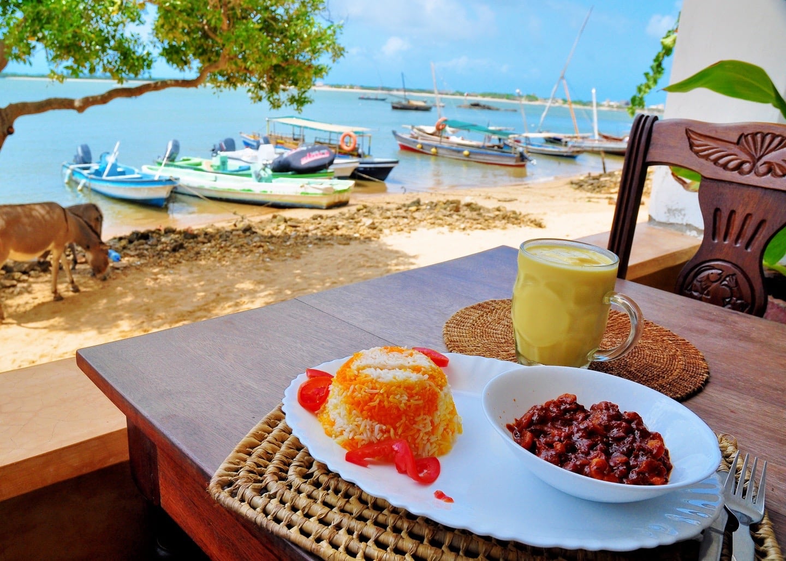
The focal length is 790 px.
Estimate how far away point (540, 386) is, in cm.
62.8
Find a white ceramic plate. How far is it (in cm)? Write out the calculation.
Position in the image: (509, 482)
Opposite edges: (286, 416), (695, 535)
Apparent size = √((695 - 286)² + (535 - 416)²) = 426 px
Actual size ≈ 28.9 cm
Distance from the camera = focal length × actual size / apparent size = 790 × 28.9 / 426 = 53.6 cm
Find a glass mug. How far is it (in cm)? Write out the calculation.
Position in the image: (567, 305)
Opposite edges: (552, 240), (582, 367)
Apparent size = √((582 - 552)² + (367 - 240)²) = 130 px
Actual size ≈ 12.1 cm
Distance from the camera = focal length × actual size / apparent size = 790 × 12.1 / 130 = 73.5 cm
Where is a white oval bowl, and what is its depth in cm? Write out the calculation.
Position in the image: (588, 392)
Opposite edges: (484, 392), (720, 460)
Apparent size = √((720 - 484)² + (460 - 392)²) = 246 px
Actual size ≈ 18.4 cm
Distance from the camera = focal length × actual size / apparent size = 790 × 18.4 / 246 = 59.1 cm
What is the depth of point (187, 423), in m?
0.636
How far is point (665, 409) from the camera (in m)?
0.602
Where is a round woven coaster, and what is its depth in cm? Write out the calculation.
Position in the image: (638, 365)
Opposite edges: (445, 325), (709, 369)
Apparent size = √((709 - 445)² + (369 - 325)²) = 268 px
Actual size ≈ 27.6 cm
Distance from the camera = focal length × actual size / apparent size = 790 × 27.6 / 268 = 81.4 cm
